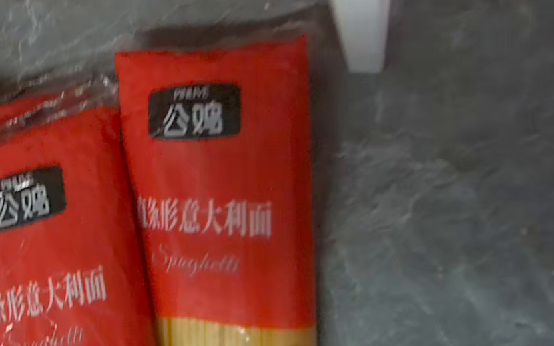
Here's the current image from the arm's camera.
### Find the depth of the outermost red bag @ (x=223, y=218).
about 176 millimeters

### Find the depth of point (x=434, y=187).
about 192 millimeters

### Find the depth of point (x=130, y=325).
about 174 millimeters

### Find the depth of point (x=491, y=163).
about 190 millimeters

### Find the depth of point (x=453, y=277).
about 190 millimeters

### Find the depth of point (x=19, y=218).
about 172 millimeters

